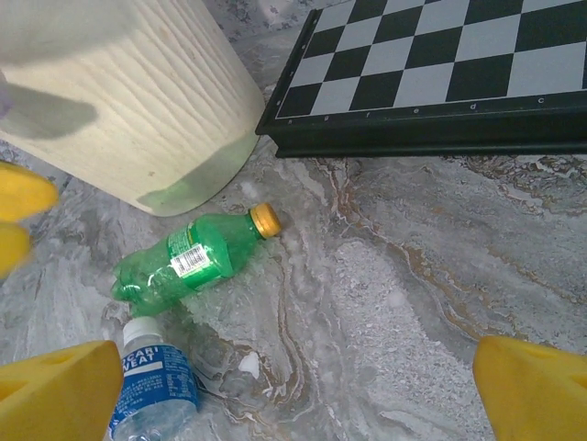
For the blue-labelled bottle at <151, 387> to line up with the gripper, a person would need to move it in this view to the right.
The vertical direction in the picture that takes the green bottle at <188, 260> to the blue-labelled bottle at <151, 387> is down.
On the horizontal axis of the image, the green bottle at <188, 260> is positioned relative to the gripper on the left.
